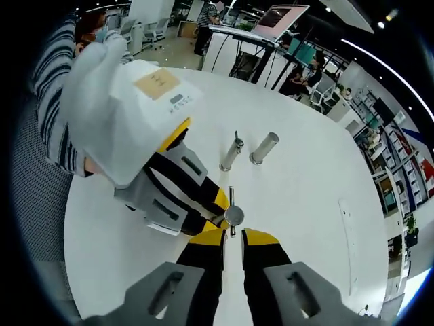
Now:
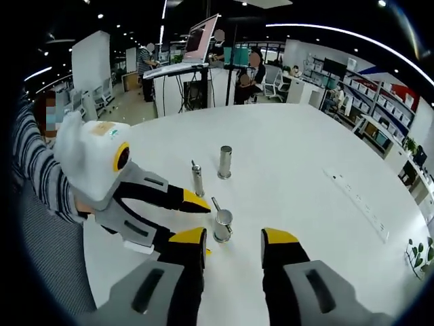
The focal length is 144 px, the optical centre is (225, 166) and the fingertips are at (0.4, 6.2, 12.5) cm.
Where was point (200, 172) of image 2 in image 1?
[240, 149]
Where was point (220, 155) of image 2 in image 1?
[264, 139]
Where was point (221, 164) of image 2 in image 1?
[260, 148]
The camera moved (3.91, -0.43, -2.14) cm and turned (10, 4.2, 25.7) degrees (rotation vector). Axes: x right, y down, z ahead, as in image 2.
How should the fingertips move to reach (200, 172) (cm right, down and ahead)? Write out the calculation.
Match in image 1: (240, 149)
Lens distortion: small
Without the rotation = (240, 149) rotated by (-10, -4.2, -25.7) degrees = (226, 171)
Parallax in x = 226 - 200 = 26 px
Pixels from centre = 226 - 225 = 1 px
Depth = (focal length × move right - pixels from centre × move ahead) / parallax = (144 × 3.91 - 1 × (-2.14)) / 26 = (563.04 - (-2.14)) / 26 = 565.18 / 26 = 21.7 cm
Right of the camera = (x - centre x) × depth / focal length = (200 - 225) × 21.7 / 144 = -3.8 cm
Down from the camera = (y - centre y) × depth / focal length = (172 - 166) × 21.7 / 144 = 0.9 cm
From the fingertips = (right, down, depth) - fingertips = (-3.8, 0.9, 21.7) - (0.4, 6.2, 12.5) = (-4.2, -5.3, 9.2) cm
Between the fingers? no
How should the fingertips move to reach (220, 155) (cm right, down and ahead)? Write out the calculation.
Match in image 1: (264, 139)
Lens distortion: small
Without the rotation = (264, 139) rotated by (-10, -4.2, -25.7) degrees = (243, 153)
Parallax in x = 243 - 220 = 23 px
Pixels from centre = 243 - 225 = 18 px
Depth = (focal length × move right - pixels from centre × move ahead) / parallax = (144 × 3.91 - 18 × (-2.14)) / 23 = (563.04 - (-38.52)) / 23 = 601.56 / 23 = 26.2 cm
Right of the camera = (x - centre x) × depth / focal length = (220 - 225) × 26.2 / 144 = -0.9 cm
Down from the camera = (y - centre y) × depth / focal length = (155 - 166) × 26.2 / 144 = -2.0 cm
From the fingertips = (right, down, depth) - fingertips = (-0.9, -2.0, 26.2) - (0.4, 6.2, 12.5) = (-1.3, -8.2, 13.7) cm
Between the fingers? no
